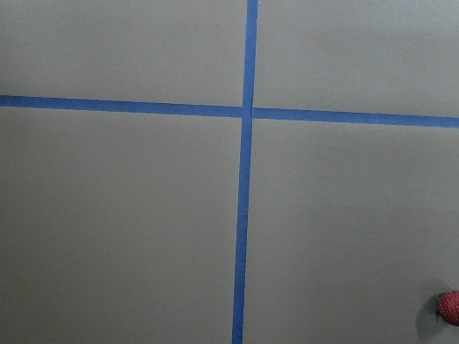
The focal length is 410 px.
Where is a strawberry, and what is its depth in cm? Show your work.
Position in the image: (455, 306)
Opposite edges: (458, 291), (458, 326)
Apparent size = 326 − 291 = 35 px
Real size ≈ 3.0 cm
Depth = focal length × real size / apparent size = 410 × 3.0 / 35 = 35.1 cm
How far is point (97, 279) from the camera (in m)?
0.373
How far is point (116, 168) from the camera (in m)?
0.371
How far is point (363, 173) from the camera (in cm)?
37.8
